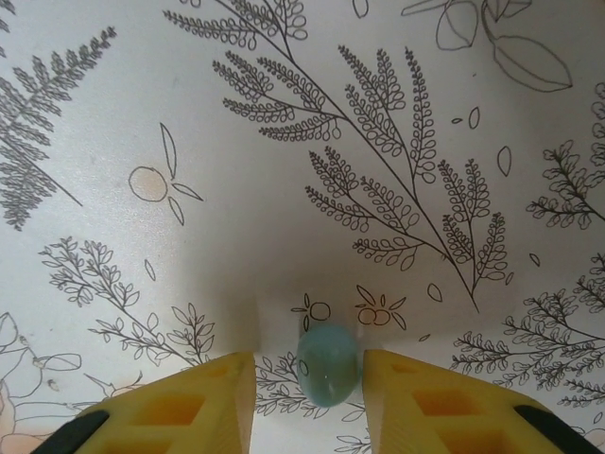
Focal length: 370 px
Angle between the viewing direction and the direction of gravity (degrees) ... 22
